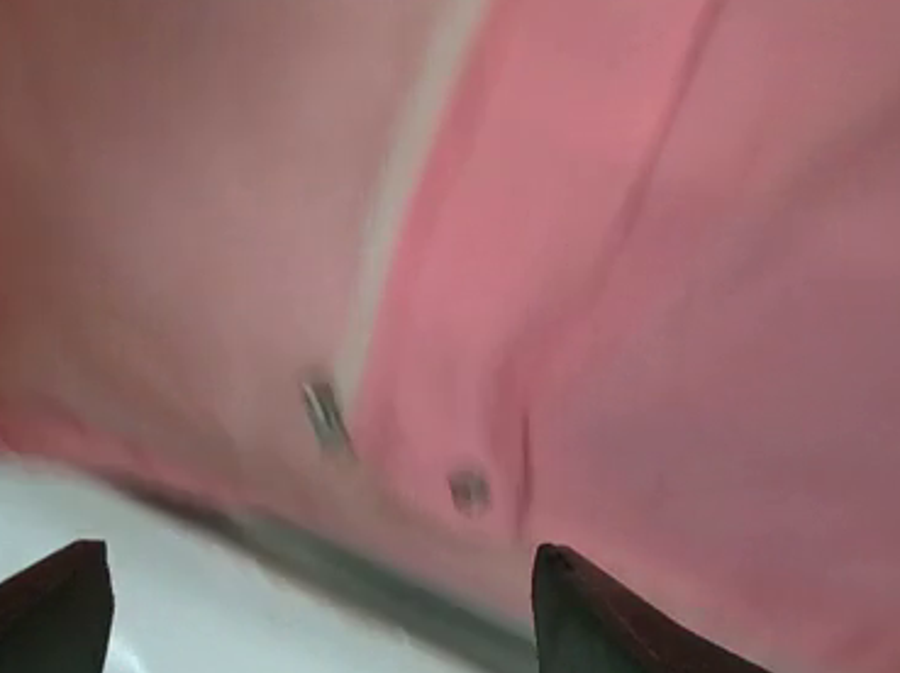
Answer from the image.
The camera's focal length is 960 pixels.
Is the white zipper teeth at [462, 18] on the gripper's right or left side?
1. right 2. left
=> 1.
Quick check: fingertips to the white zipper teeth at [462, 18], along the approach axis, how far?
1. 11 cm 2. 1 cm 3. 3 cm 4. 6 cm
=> 1.
